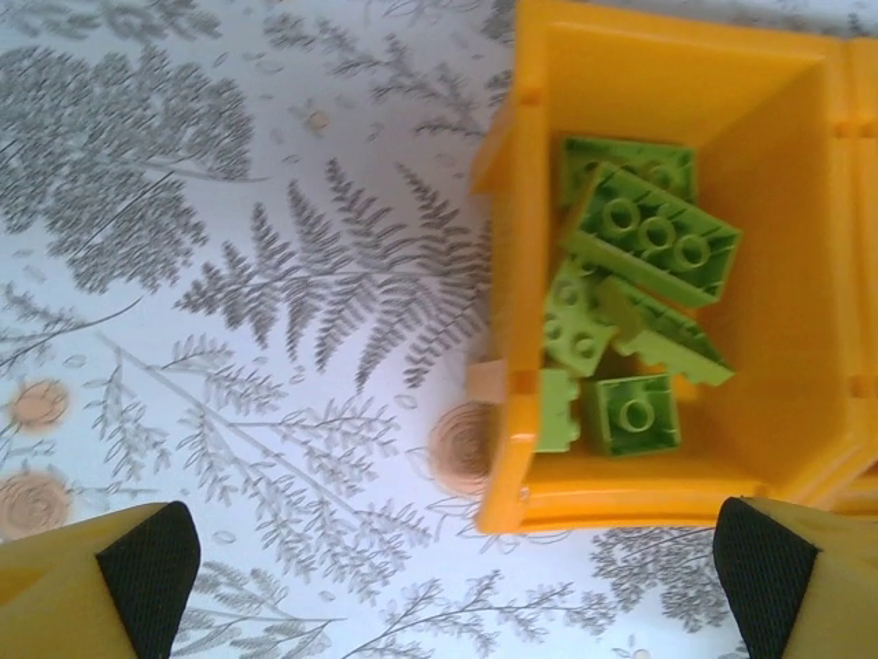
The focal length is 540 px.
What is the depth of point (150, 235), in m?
0.221
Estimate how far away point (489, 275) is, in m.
0.240
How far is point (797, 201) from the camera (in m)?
0.193
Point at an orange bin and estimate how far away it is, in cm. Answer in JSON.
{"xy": [770, 110], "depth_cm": 20.5}
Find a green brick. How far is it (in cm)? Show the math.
Location: (629, 411)
Opposite edges: (588, 421), (675, 411)
Span in the image = sqrt((675 - 588)^2 + (421 - 411)^2) = 88 px
Actual span: about 3.6 cm
Depth = focal length * actual span / span in the image = 540 * 3.6 / 88 = 22.1 cm
